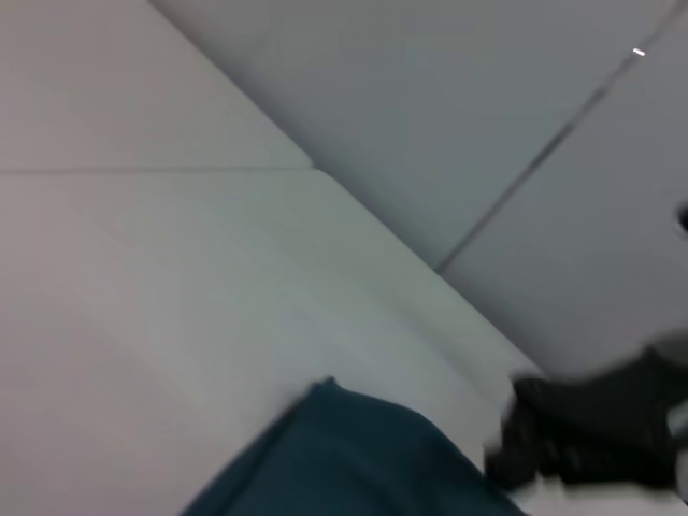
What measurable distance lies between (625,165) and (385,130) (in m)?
0.280

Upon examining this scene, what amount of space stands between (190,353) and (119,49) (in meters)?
0.460

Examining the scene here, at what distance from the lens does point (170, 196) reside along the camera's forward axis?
53.9 centimetres

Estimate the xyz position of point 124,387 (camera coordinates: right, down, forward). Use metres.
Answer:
(-0.112, 0.066, 0.348)

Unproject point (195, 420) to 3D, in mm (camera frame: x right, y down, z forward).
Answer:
(-78, 87, 359)

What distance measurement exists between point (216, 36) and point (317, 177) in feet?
0.921

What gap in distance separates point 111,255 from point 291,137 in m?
0.490

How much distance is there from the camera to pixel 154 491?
309mm

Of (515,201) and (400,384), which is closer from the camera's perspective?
(400,384)

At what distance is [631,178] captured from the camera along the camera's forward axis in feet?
2.312

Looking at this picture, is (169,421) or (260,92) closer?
(169,421)

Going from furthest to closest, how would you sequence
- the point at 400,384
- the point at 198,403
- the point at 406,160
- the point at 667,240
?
the point at 406,160, the point at 667,240, the point at 400,384, the point at 198,403

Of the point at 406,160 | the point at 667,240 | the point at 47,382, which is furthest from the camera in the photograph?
the point at 406,160

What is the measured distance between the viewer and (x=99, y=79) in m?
0.635

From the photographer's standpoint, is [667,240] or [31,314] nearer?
[31,314]

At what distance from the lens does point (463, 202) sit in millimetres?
791

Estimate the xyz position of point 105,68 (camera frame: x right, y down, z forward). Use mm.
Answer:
(-232, -195, 662)

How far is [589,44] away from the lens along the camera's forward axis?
70.1 cm

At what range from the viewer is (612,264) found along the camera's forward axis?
727 mm

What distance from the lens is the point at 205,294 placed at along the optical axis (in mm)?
460

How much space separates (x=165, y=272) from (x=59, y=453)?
174 mm

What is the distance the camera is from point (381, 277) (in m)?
0.671
